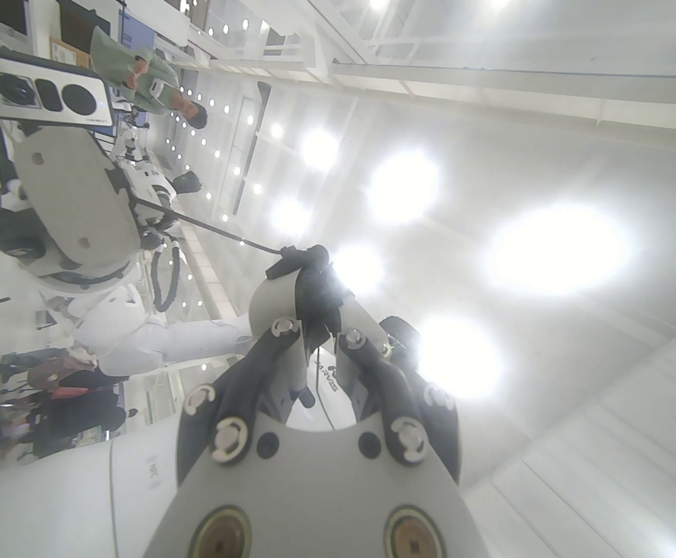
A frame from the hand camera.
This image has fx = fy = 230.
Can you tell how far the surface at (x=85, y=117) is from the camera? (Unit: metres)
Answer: I'd estimate 0.164 metres.
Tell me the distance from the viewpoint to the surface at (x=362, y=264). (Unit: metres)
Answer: It's about 4.307 metres away.
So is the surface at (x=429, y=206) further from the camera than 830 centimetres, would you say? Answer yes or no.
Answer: no
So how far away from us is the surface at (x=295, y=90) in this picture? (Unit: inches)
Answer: Roughly 190.1 inches.
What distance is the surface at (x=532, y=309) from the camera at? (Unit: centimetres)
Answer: About 289.3 centimetres from the camera.
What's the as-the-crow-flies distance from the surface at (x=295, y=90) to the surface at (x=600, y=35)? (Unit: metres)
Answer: About 4.452 metres apart.
